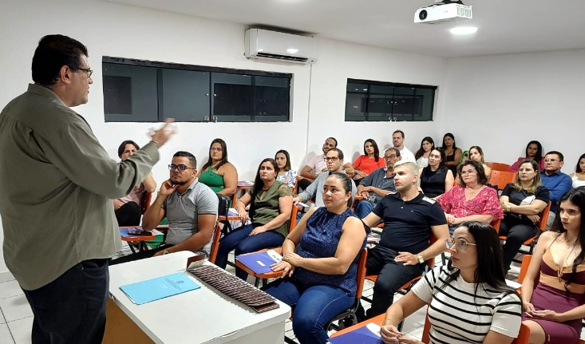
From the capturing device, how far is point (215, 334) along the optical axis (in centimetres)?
139

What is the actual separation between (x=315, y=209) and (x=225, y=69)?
295 cm

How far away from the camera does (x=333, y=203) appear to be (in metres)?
2.40

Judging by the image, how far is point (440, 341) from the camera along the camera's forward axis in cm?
167

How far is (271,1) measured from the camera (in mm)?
3793

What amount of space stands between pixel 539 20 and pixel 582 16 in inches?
14.9

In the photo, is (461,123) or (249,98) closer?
(249,98)

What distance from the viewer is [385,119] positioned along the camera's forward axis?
7076mm

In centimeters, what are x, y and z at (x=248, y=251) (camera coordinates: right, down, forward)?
(-35, 63, 319)

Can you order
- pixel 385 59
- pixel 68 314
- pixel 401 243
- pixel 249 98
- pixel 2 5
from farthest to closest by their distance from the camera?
pixel 385 59
pixel 249 98
pixel 2 5
pixel 401 243
pixel 68 314

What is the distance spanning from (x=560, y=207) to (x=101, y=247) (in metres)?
2.33

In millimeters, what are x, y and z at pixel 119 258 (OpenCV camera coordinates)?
(-1206, 605, 2808)

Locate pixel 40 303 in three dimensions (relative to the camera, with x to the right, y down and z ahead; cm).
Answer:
(-86, 45, 137)

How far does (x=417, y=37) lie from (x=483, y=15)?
1.47m

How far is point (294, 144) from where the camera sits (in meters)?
5.70

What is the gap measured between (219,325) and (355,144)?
210 inches

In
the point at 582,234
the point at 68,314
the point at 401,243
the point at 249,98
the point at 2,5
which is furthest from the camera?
the point at 249,98

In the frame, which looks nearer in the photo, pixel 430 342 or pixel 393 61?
pixel 430 342

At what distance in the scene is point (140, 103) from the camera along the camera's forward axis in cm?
431

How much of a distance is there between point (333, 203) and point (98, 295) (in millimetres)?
1369

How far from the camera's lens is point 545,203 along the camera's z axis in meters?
3.78

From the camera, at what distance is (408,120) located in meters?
7.49

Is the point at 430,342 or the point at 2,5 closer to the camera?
the point at 430,342
